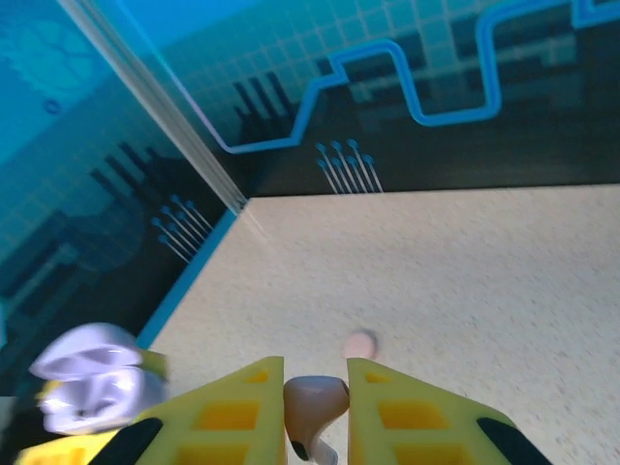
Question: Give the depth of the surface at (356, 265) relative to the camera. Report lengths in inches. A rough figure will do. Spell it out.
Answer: Twenty-seven inches.

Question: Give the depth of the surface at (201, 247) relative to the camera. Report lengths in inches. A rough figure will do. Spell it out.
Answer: Thirty-eight inches.

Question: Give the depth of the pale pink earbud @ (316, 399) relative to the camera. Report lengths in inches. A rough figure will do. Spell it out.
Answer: Three inches.

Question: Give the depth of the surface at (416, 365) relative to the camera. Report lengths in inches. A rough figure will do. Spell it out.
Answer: Twenty inches.

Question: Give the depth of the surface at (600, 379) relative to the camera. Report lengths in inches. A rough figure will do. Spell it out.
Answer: Sixteen inches.

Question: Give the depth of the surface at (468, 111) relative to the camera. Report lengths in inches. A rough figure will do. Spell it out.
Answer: Twenty-three inches.

